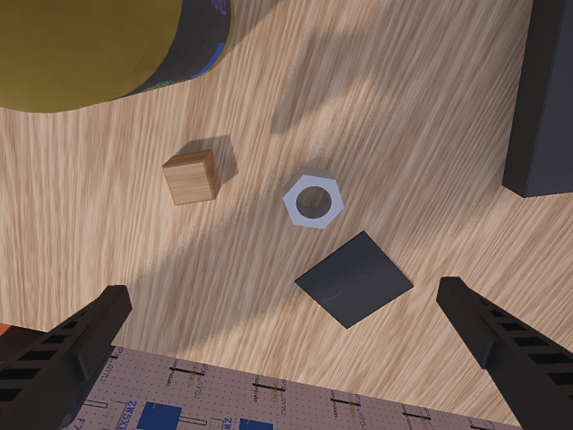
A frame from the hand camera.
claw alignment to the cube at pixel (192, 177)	4.9 cm left, then 1.7 cm up.
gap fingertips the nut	9.6 cm.
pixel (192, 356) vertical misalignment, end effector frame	14.5 cm down.
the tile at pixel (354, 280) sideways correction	5.2 cm right.
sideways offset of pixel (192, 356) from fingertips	7.5 cm left.
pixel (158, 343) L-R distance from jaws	10.0 cm left.
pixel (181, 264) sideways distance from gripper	7.1 cm left.
